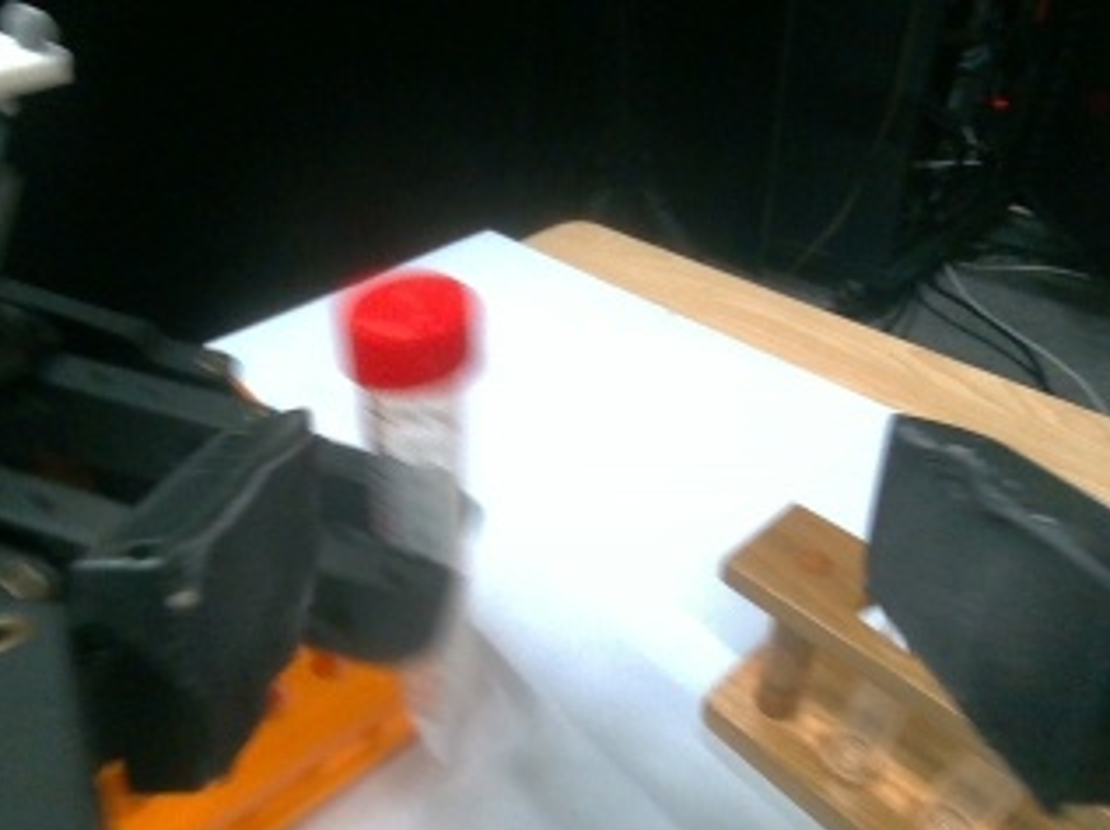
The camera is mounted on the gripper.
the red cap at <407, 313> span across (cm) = 1.8
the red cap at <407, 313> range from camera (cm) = 11.0
